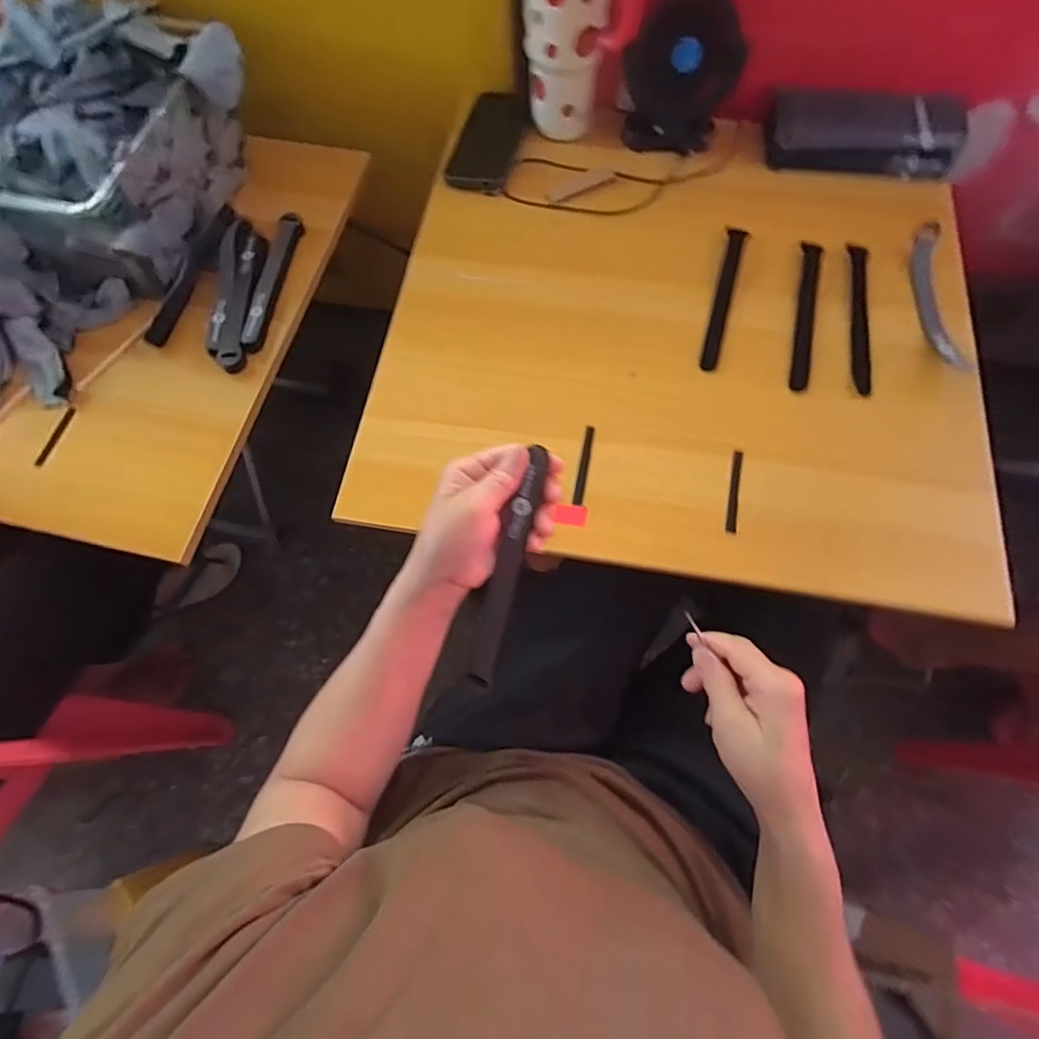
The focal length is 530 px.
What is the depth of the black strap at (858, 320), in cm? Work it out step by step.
Edges: (856, 245), (862, 397)
Real size: about 15.7 cm
Apparent size = sqrt((862 - 856)^2 + (397 - 245)^2) = 152 px
Distance from the camera = focal length * real size / apparent size = 530 * 15.7 / 152 = 54.7 cm
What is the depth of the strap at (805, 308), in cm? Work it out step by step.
Edges: (812, 243), (798, 393)
Real size: about 15.6 cm
Apparent size = sqrt((812 - 798)^2 + (393 - 243)^2) = 151 px
Distance from the camera = focal length * real size / apparent size = 530 * 15.6 / 151 = 54.8 cm
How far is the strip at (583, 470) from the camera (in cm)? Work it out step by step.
Edges: (590, 425), (577, 505)
Real size: about 7.7 cm
Apparent size = sqrt((590 - 577)^2 + (505 - 425)^2) = 81 px
Distance from the camera = focal length * real size / apparent size = 530 * 7.7 / 81 = 50.4 cm
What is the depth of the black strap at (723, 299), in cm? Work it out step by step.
Edges: (738, 229), (708, 373)
Real size: about 15.5 cm
Apparent size = sqrt((738 - 708)^2 + (373 - 229)^2) = 147 px
Distance from the camera = focal length * real size / apparent size = 530 * 15.5 / 147 = 55.9 cm
